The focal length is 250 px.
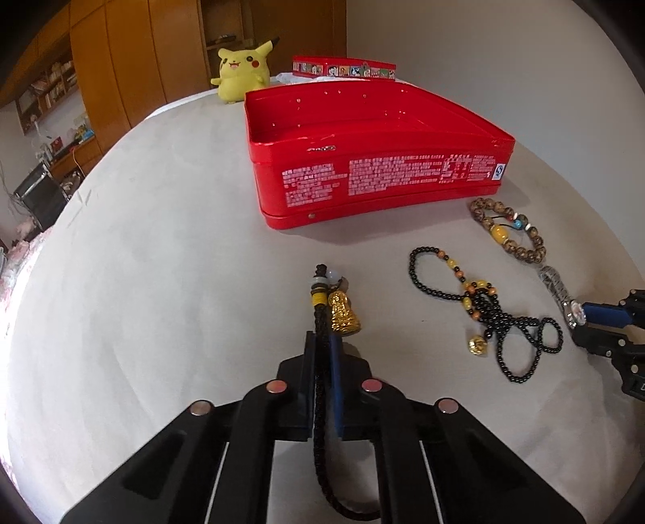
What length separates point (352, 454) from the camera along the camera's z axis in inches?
3.51

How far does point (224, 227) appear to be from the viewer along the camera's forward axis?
17.9 centimetres

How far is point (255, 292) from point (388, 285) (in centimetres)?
7.9

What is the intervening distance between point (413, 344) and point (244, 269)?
0.364 feet

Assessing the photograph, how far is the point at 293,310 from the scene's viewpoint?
0.445 ft

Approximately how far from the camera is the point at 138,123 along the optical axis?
1270 mm

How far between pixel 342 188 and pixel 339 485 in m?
0.17

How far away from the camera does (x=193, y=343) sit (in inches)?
4.82

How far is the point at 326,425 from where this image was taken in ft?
0.32

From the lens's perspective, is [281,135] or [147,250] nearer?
[147,250]

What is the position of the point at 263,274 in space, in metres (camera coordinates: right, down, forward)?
(-0.036, 0.000, 0.150)

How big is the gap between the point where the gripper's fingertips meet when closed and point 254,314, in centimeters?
4.0

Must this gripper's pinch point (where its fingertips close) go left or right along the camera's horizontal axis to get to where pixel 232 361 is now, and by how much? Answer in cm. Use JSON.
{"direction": "left", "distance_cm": 4.6}

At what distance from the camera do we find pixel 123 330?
0.12 m

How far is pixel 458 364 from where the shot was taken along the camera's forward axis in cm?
11.2

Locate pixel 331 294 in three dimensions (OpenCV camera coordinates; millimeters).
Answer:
(5, 11, 136)

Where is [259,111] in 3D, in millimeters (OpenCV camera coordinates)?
(-84, -221, 274)

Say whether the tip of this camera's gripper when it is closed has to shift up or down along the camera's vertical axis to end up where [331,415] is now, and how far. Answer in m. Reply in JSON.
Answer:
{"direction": "down", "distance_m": 0.031}

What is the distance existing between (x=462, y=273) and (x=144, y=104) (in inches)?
87.35

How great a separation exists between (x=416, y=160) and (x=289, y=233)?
107 millimetres

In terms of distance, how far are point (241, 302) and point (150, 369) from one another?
0.236 feet

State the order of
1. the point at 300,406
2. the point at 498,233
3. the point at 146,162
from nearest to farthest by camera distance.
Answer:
1. the point at 300,406
2. the point at 498,233
3. the point at 146,162

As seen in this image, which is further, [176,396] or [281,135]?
[281,135]

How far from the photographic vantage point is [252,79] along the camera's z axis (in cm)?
40.8

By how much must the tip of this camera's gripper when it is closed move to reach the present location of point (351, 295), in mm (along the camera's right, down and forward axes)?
(17, -23, 10)

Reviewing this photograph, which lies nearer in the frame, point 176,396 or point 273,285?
point 176,396

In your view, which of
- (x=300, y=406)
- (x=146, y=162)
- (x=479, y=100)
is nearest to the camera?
(x=300, y=406)
